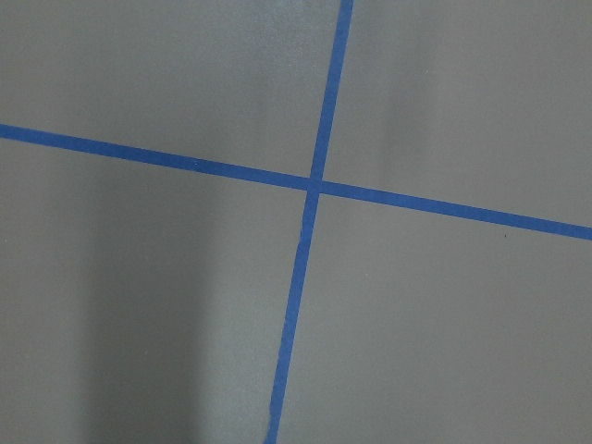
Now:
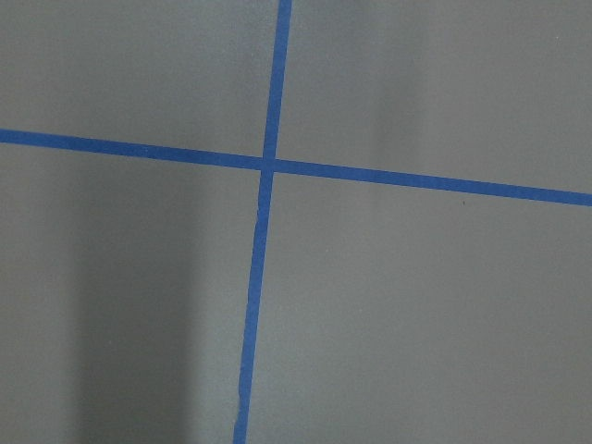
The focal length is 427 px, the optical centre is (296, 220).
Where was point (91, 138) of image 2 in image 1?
[141, 148]
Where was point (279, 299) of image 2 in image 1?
[316, 320]
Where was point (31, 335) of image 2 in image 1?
[68, 341]
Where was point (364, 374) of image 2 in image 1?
[395, 399]
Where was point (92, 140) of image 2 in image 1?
[142, 150]
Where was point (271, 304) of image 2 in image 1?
[308, 325]
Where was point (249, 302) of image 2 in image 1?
[286, 321]
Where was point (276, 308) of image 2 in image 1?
[312, 329]
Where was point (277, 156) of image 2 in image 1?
[323, 178]
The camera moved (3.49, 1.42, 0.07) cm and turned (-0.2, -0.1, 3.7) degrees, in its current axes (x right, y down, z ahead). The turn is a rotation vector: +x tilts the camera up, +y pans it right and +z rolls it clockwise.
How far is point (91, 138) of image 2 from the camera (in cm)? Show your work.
Match in image 1: (141, 148)
Lens distortion: small
Corrected for the turn = (141, 148) rotated by (0.2, 0.1, -3.7) degrees = (137, 157)
Parallax in x = 137 - 91 = 46 px
Pixels from centre = 137 - 296 = -159 px
Depth = (focal length * move right - pixels from centre * move ahead) / parallax = (427 * 3.49 - (-159) * 0.07) / 46 = (1490.23 - (-11.13)) / 46 = 1501.36 / 46 = 32.6 cm
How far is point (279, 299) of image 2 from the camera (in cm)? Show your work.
Match in image 1: (316, 320)
Lens distortion: small
Corrected for the turn = (316, 320) rotated by (0.2, 0.1, -3.7) degrees = (323, 317)
Parallax in x = 323 - 279 = 44 px
Pixels from centre = 323 - 296 = 27 px
Depth = (focal length * move right - pixels from centre * move ahead) / parallax = (427 * 3.49 - 27 * 0.07) / 44 = (1490.23 - 1.89) / 44 = 1488.34 / 44 = 33.8 cm
